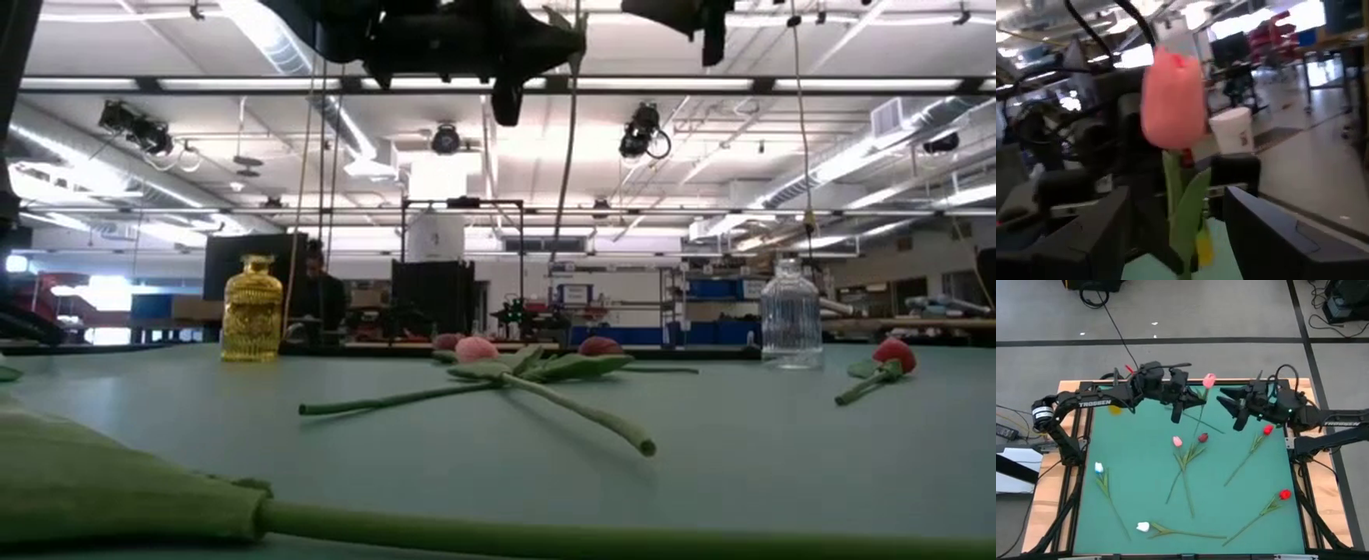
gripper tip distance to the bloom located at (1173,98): 4 centimeters
